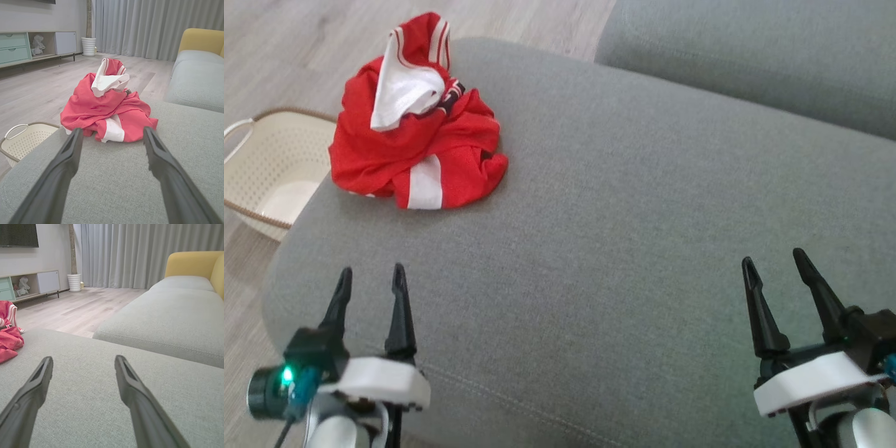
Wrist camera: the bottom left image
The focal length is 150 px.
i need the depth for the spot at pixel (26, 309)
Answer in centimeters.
Its depth is about 221.6 centimeters.
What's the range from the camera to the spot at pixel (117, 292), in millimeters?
3342 millimeters.
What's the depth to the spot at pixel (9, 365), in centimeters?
33.1 centimeters.
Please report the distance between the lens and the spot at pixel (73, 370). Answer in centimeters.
I'd estimate 32.3 centimeters.
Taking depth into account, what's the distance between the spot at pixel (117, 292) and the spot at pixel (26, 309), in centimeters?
My estimate is 186.6 centimeters.
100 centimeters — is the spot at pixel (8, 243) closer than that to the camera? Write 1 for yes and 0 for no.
0
